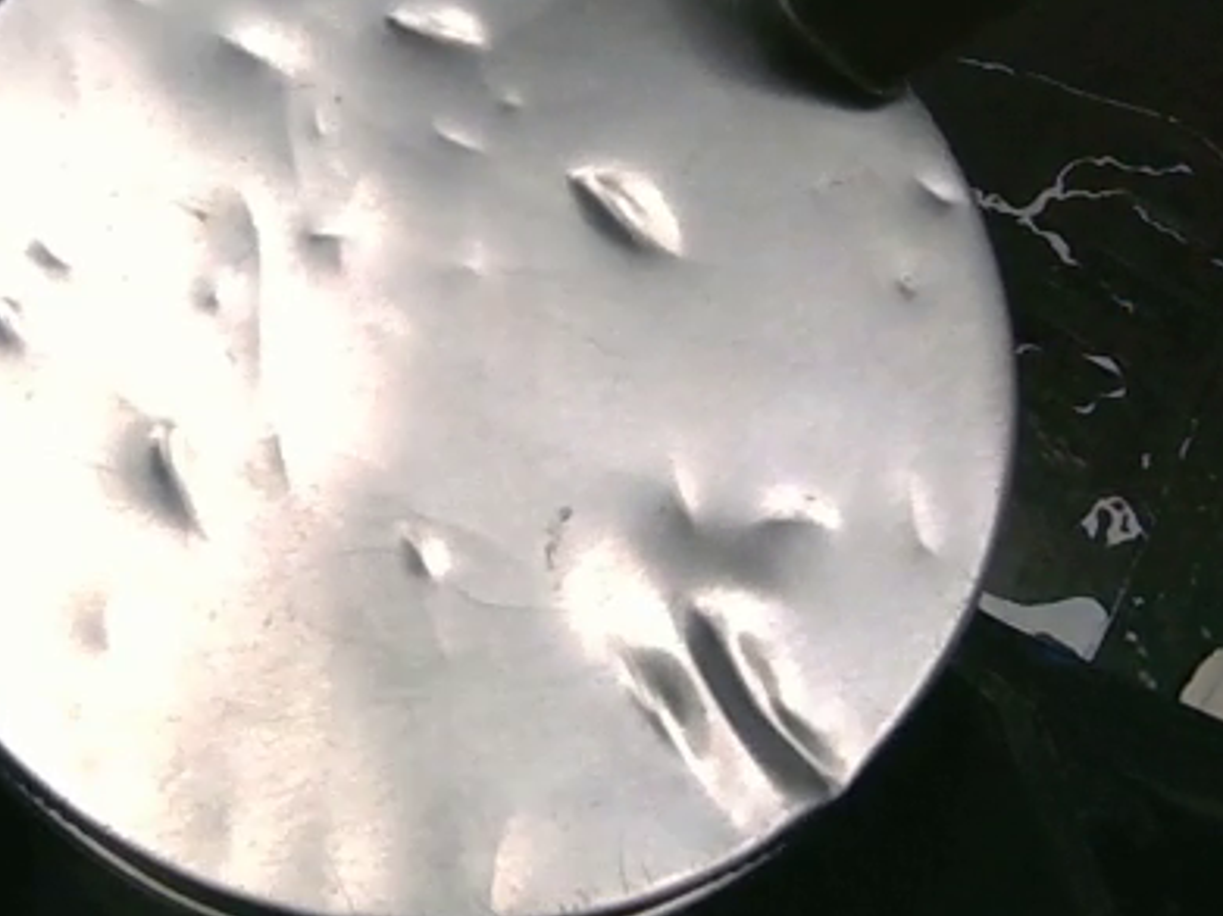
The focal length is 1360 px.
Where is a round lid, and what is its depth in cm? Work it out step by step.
Location: (423, 357)
Opposite edges: (34, 797), (761, 42)
Size in pixels = √((761 - 34)² + (797 - 42)²) = 1048 px
True size ≈ 7.3 cm
Depth = focal length × true size / size in pixels = 1360 × 7.3 / 1048 = 9.5 cm
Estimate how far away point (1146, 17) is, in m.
0.182
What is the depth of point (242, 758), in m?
0.082
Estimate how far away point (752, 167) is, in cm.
9.7
